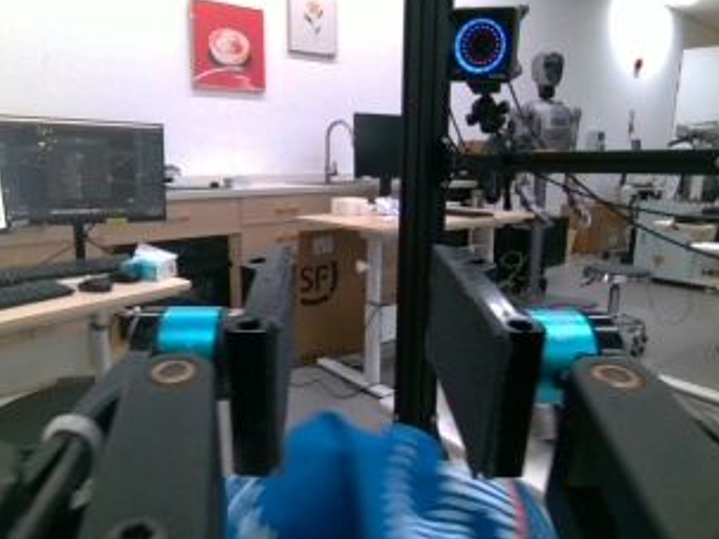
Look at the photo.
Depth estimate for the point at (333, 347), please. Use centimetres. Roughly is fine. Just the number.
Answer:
255
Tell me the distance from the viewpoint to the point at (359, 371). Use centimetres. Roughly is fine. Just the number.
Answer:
242
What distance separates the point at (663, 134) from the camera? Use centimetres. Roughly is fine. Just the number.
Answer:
642
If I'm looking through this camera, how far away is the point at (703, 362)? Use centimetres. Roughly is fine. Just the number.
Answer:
265
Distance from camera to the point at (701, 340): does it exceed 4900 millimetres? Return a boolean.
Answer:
False
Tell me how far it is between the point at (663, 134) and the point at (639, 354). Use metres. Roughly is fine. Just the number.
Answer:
4.78
